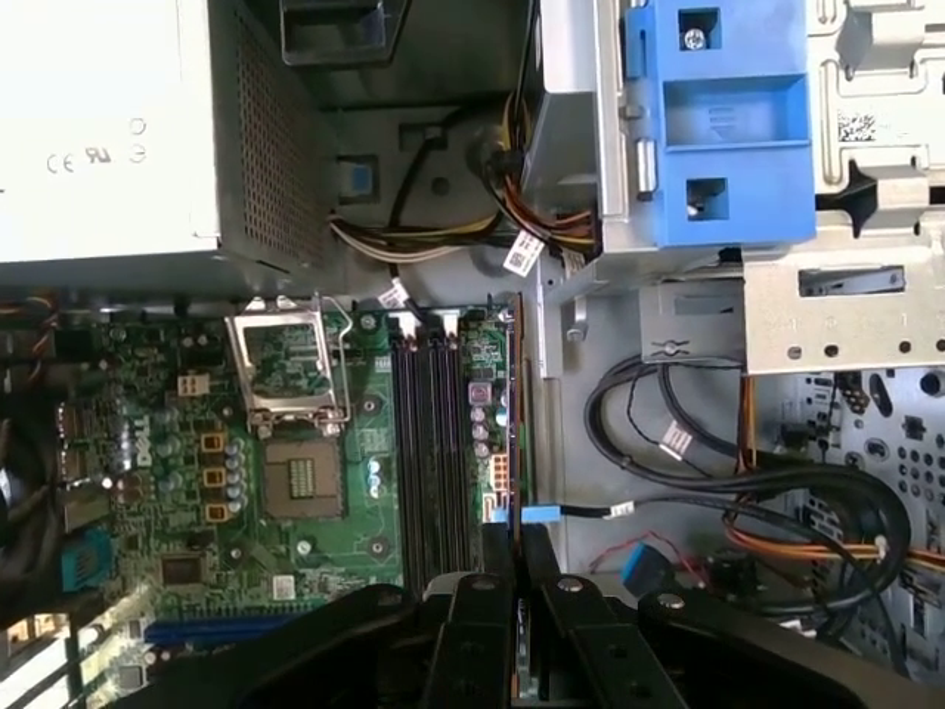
Prompt: Give your best guess for how wide the CPU socket is. (Unit: cm) Reply in plain English.
Response: Around 4.0 centimeters, I'd say.

Prompt: What is the Euclidean distance between the green motherboard located at (194, 445) and the CPU socket located at (303, 479)? (Unit: cm) Reply in plain English.
Response: About 6.1 centimeters apart.

Prompt: Can you tell me which is farther away, the blue drive bracket or the green motherboard? Reply in plain English.
Response: The green motherboard is farther.

Prompt: What's the distance to the CPU socket from the camera position? (Unit: cm) Reply in plain English.
Response: The CPU socket sits about 30.5 centimeters away.

